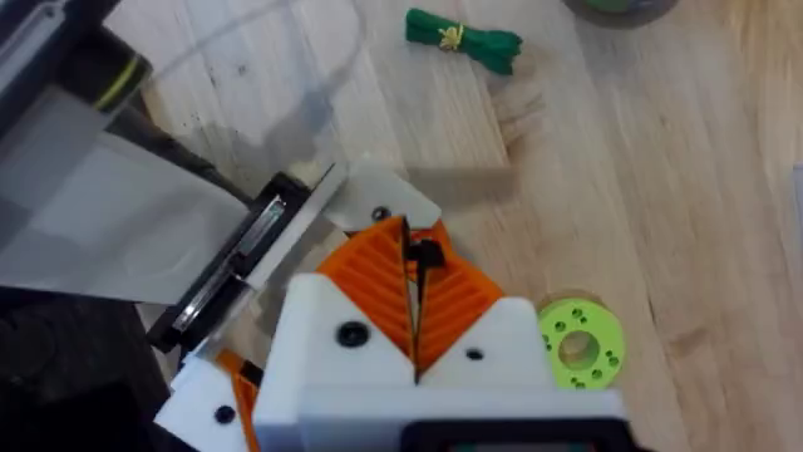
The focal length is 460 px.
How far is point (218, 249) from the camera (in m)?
0.213
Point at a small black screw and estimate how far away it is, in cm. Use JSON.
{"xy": [425, 252], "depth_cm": 18.0}
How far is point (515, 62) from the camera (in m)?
0.407
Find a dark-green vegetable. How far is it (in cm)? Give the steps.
Location: (463, 39)
Endpoints: (406, 29), (517, 55)
Apparent span = √((517 − 406)² + (55 − 29)²) = 114 px
True span ≈ 9.5 cm
Depth = focal length × true span ÷ apparent span = 460 × 9.5 ÷ 114 = 38.3 cm
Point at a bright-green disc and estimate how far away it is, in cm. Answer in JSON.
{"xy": [580, 342], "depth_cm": 42.7}
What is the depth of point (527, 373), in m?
0.134
